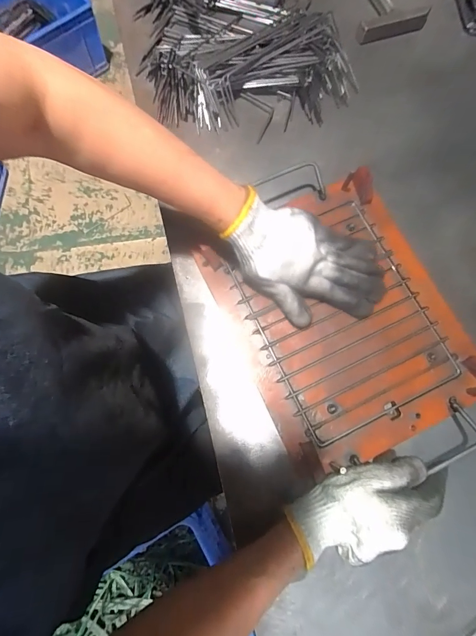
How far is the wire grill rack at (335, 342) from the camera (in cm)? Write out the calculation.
Opposite edges: (320, 212), (423, 398)
Actual size ~ 24.7 cm
Apparent size = sqrt((423 - 320)**2 + (398 - 212)**2) = 213 px
Focal length ~ 340 px
Depth = focal length * actual size / apparent size = 340 * 24.7 / 213 = 39.4 cm
